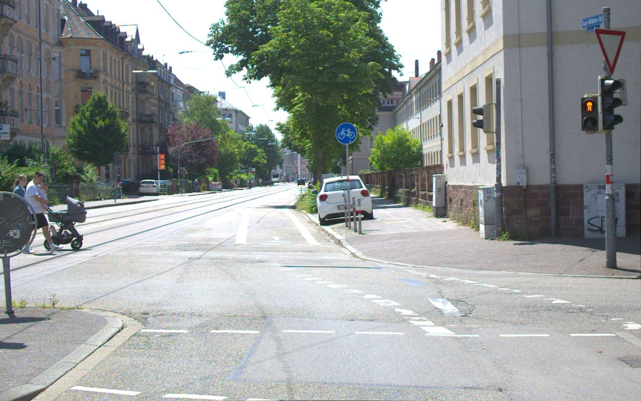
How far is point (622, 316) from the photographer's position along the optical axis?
41.0 ft

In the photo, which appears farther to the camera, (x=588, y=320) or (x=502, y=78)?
(x=502, y=78)

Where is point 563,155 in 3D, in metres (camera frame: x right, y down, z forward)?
(4.87, -0.81, 22.79)

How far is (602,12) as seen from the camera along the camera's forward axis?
22594mm

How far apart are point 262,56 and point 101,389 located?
58.2m

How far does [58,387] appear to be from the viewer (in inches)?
328

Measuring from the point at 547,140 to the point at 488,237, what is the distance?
276 centimetres

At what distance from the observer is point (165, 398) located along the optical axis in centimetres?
801

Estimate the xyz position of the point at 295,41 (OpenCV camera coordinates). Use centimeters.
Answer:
(-106, -714, 5306)

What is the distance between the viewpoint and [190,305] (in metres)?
13.3

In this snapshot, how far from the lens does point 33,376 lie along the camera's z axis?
28.2 feet

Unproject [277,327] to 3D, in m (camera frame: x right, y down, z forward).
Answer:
(-0.42, 1.32, 11.63)

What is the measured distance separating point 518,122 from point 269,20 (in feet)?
127

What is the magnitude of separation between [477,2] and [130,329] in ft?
63.0

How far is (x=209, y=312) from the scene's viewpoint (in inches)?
499

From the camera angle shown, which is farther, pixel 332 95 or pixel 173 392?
pixel 332 95

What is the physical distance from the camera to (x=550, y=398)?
26.7ft

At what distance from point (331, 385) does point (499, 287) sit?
7381 mm

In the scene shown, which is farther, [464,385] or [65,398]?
[464,385]

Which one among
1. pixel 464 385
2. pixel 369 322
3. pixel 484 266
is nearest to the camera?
pixel 464 385

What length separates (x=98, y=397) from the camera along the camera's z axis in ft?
26.0

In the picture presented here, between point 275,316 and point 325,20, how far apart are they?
4267 cm

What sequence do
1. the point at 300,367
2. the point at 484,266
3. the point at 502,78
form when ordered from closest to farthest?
the point at 300,367
the point at 484,266
the point at 502,78
